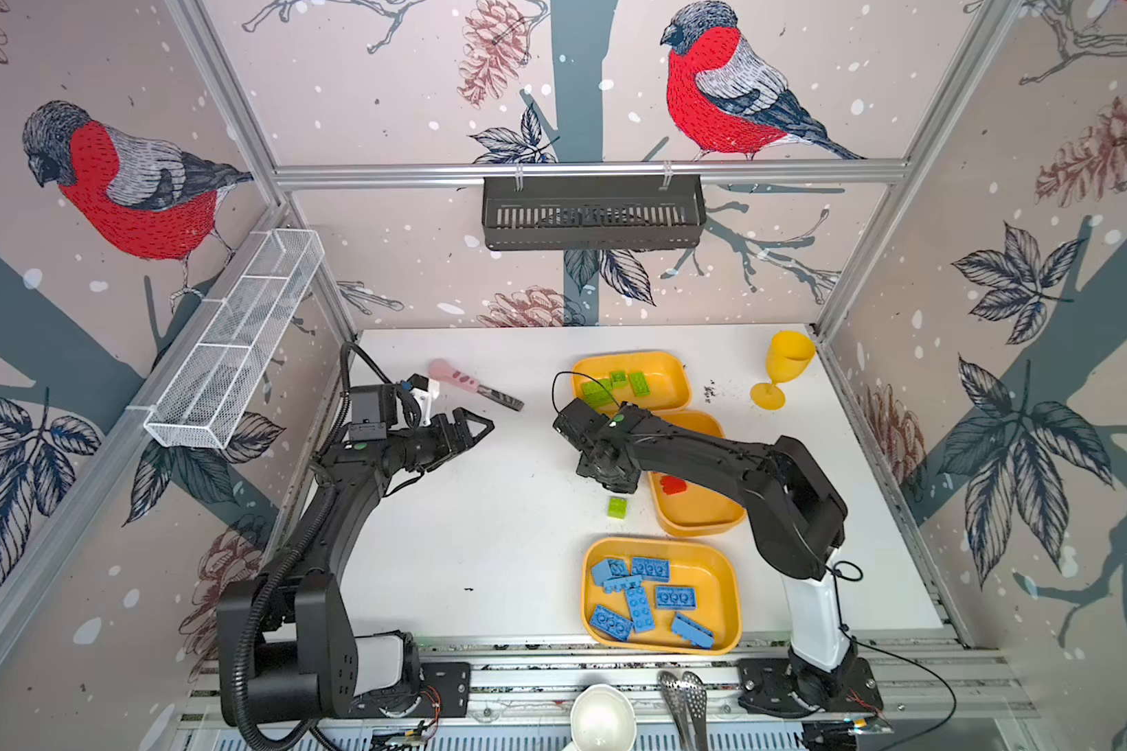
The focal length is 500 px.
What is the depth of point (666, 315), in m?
1.27
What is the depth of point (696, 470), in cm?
59.6
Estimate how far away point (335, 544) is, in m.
0.49
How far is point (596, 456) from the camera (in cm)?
70.3
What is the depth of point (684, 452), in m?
0.60
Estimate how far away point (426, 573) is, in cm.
85.5
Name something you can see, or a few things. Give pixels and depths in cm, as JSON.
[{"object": "blue roof-shaped brick", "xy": [604, 570], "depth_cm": 83.1}, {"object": "blue brick left horizontal", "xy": [606, 620], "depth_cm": 79.0}, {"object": "blue brick", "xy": [669, 597], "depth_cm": 81.3}, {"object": "blue brick bottom vertical", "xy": [617, 584], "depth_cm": 82.3}, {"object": "blue brick upright", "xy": [641, 617], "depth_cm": 79.9}]
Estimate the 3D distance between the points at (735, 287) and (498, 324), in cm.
59.9
